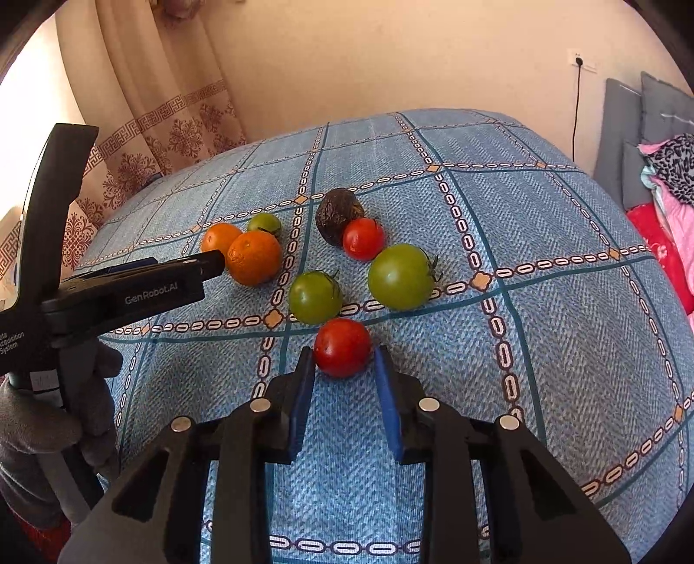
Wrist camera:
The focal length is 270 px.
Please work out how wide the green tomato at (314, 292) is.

Approximately 2.9cm.

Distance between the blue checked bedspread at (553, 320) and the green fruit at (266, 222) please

About 20.3cm apart.

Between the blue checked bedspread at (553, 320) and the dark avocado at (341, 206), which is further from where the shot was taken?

The dark avocado is deeper.

